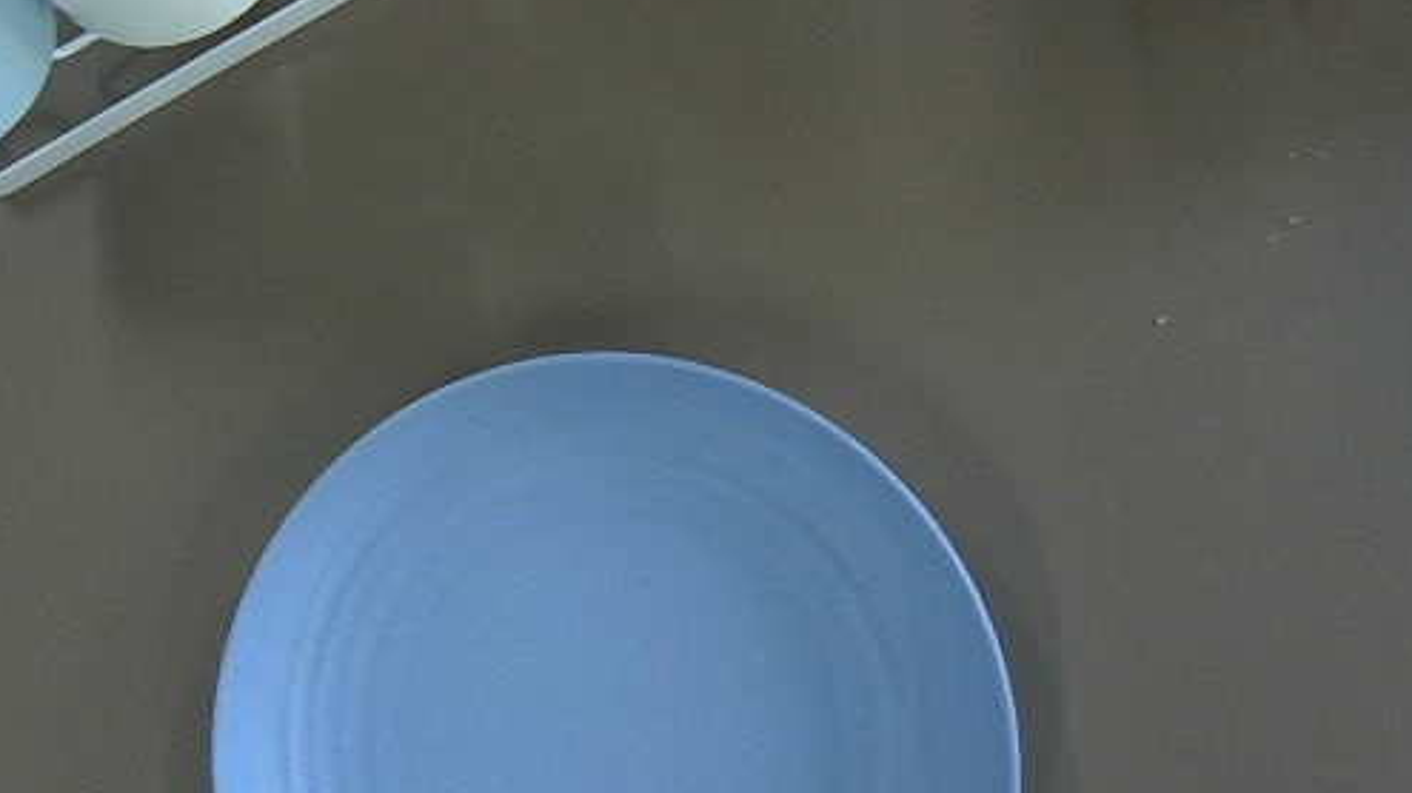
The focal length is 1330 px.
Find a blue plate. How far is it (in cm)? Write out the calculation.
Location: (617, 705)
Opposite edges: (221, 678), (1005, 678)
Size in pixels = 1005 - 221 = 784 px
Actual size ≈ 22.2 cm
Distance = focal length · actual size / size in pixels = 1330 · 22.2 / 784 = 37.7 cm
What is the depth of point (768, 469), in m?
0.388
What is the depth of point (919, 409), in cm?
39.7
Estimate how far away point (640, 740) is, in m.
0.392
